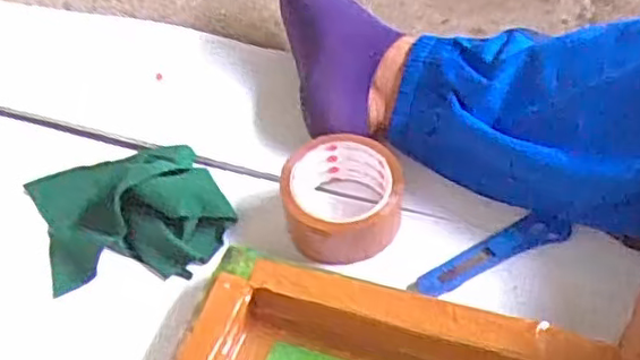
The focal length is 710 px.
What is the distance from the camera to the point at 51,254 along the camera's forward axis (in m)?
0.582

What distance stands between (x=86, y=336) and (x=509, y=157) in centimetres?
35.0

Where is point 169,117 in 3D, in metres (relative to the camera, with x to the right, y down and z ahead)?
(-0.144, -0.060, 0.680)

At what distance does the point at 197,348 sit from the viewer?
0.491m

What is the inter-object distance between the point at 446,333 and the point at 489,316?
3.2cm

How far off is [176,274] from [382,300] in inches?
6.79

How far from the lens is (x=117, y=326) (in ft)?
1.781

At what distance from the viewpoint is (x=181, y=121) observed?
2.202ft

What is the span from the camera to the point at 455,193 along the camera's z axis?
59.2 cm

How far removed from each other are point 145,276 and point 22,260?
0.112 meters

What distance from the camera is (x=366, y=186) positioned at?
1.961ft

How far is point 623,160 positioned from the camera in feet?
1.653

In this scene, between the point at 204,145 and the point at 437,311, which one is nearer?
the point at 437,311

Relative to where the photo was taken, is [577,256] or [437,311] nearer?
[437,311]

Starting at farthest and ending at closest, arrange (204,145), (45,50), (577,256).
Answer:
(45,50)
(204,145)
(577,256)

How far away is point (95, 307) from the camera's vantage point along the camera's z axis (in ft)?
1.800

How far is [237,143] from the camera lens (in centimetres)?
64.8

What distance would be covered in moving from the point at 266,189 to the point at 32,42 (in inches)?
13.29

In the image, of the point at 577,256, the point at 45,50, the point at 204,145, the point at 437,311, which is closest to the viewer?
the point at 437,311

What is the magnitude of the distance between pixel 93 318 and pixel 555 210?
36.6 centimetres

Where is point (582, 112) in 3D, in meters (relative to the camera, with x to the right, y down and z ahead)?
(0.191, -0.049, 0.512)

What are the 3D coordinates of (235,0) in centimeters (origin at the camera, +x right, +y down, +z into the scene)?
(-9.6, -20.3, 79.7)

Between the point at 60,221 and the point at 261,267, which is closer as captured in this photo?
the point at 261,267
